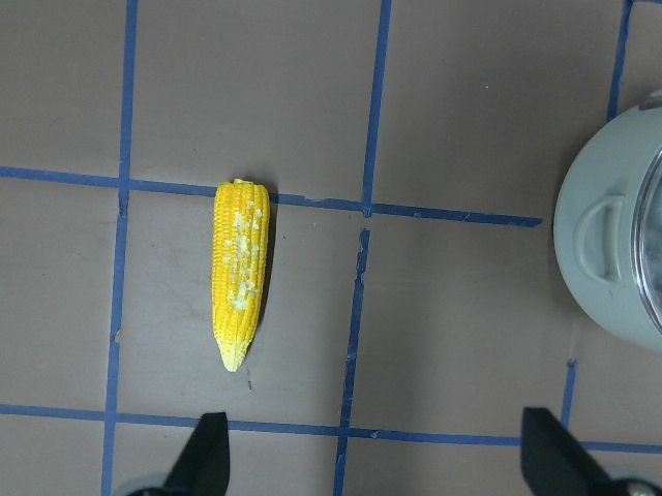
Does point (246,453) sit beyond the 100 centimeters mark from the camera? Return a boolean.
False

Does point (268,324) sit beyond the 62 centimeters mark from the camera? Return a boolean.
False

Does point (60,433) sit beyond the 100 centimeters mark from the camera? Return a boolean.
False

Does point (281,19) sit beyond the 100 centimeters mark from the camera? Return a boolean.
False

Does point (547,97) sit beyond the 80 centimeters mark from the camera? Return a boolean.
False

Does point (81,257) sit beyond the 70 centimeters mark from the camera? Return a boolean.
False

